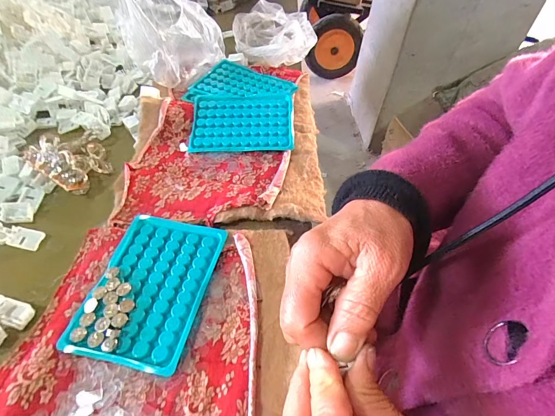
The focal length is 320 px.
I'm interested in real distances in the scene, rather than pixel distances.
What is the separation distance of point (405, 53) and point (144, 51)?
1.02 meters

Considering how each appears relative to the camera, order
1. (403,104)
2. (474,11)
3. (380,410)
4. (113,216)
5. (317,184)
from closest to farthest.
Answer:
1. (380,410)
2. (113,216)
3. (317,184)
4. (474,11)
5. (403,104)

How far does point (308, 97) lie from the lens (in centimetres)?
48.9

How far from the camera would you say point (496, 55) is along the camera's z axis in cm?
115.5

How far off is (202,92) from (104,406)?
373 millimetres

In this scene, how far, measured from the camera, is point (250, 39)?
60.3 centimetres

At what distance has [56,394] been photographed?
22.7 cm

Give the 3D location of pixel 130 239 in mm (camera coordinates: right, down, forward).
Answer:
(-140, 30, 310)

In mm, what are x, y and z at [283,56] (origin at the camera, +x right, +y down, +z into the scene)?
(9, -240, 515)

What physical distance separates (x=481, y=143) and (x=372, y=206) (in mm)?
136

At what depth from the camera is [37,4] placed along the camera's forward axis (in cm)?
51.9

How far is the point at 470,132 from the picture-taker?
0.923 ft

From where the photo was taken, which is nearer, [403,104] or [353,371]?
[353,371]

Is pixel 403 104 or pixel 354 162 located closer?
pixel 403 104

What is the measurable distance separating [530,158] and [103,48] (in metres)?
0.64

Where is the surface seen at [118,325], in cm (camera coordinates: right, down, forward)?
(-12.5, 9.2, 25.5)

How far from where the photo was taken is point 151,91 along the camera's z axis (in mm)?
426

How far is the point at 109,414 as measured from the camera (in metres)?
0.22

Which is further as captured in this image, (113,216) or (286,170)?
(286,170)

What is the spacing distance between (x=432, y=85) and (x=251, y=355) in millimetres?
1307

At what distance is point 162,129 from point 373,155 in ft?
4.11

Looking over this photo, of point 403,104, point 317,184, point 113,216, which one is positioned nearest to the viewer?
point 113,216

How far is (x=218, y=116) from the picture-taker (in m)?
0.42
